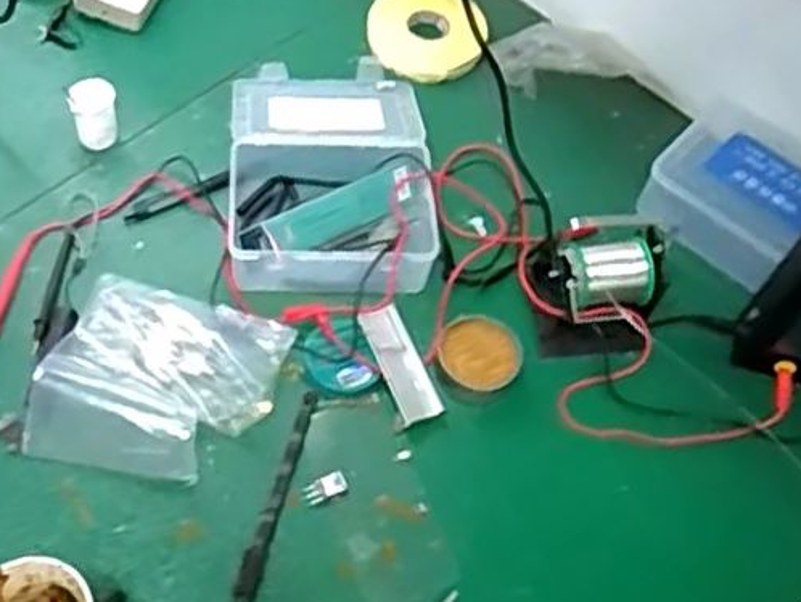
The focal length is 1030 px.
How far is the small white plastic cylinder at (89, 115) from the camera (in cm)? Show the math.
Edges: (90, 77), (94, 153)
Physical size ≈ 6.6 cm
Size in the image = sqrt((94 - 90)^2 + (153 - 77)^2) = 76 px
Distance from the camera = focal length * physical size / size in the image = 1030 * 6.6 / 76 = 89.4 cm
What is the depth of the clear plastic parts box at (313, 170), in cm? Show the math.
Edges: (362, 59), (362, 297)
Physical size ≈ 20.3 cm
Size in the image = 297 - 59 = 238 px
Distance from the camera = focal length * physical size / size in the image = 1030 * 20.3 / 238 = 87.9 cm
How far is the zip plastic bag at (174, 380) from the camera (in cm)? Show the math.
Edges: (42, 359), (264, 419)
Physical size ≈ 17.4 cm
Size in the image = sqrt((264 - 42)^2 + (419 - 359)^2) = 230 px
Distance from the camera = focal length * physical size / size in the image = 1030 * 17.4 / 230 = 77.9 cm
